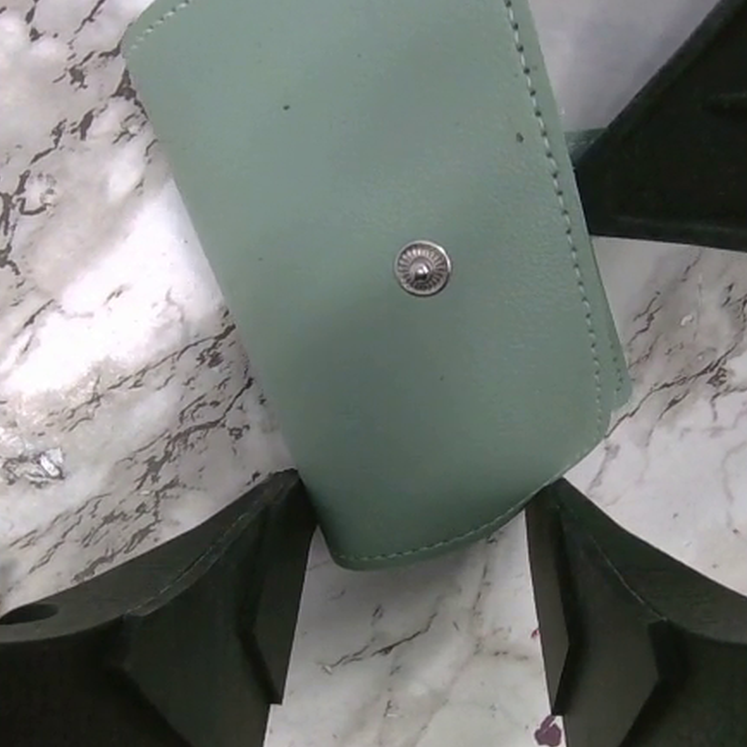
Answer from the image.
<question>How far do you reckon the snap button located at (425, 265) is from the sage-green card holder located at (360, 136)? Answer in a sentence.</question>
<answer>The estimated distance from the sage-green card holder located at (360, 136) to the snap button located at (425, 265) is 24 mm.</answer>
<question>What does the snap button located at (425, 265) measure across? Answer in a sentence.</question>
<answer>To grasp the snap button located at (425, 265), the gripper must open about 10 mm.</answer>
